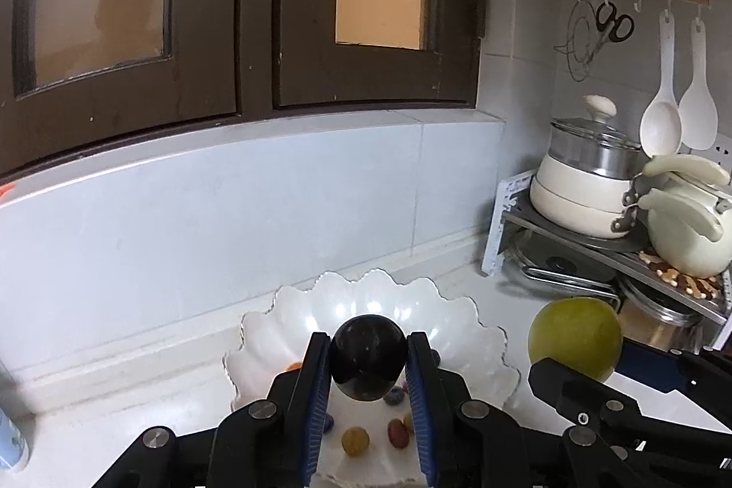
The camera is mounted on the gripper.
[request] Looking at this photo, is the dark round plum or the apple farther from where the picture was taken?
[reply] Probably the apple.
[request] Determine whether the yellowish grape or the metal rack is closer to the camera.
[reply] The yellowish grape is nearer the lens.
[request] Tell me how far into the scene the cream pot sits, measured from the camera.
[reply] The cream pot sits about 0.41 metres away.
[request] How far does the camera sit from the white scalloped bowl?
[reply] Approximately 0.42 metres.
